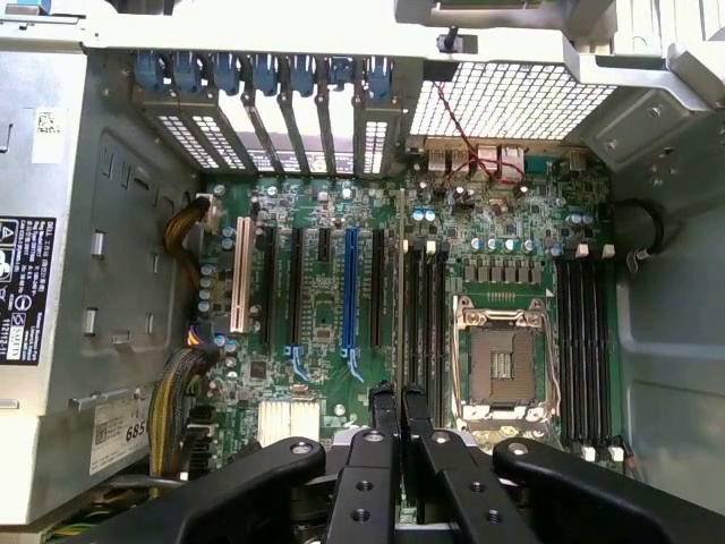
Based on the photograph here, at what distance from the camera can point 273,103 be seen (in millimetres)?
249

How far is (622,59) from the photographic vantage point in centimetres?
22.5

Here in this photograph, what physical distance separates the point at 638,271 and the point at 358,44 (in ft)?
0.85

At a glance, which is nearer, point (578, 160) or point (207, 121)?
point (207, 121)

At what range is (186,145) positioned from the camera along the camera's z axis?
29.8cm

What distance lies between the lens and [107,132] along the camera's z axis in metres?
0.22

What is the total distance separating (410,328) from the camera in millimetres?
336

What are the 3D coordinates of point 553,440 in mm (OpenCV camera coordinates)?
(141, 120, 326)

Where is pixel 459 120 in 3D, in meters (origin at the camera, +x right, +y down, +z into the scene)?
(0.065, -0.104, 0.296)

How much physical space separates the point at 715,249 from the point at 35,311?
34.9 cm

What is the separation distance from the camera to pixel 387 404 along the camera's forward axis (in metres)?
0.14

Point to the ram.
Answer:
[398, 295]

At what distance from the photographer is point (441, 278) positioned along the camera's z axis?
13.45 inches

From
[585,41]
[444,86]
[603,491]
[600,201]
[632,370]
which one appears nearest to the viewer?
[603,491]

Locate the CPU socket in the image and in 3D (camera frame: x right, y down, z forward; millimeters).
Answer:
(500, 357), at (104, 61, 336)

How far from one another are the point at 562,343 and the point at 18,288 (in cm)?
33.6

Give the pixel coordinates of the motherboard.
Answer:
(329, 282)

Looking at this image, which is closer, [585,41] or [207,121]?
[207,121]

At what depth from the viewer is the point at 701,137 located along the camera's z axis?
9.59 inches

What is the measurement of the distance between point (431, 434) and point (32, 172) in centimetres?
20.5
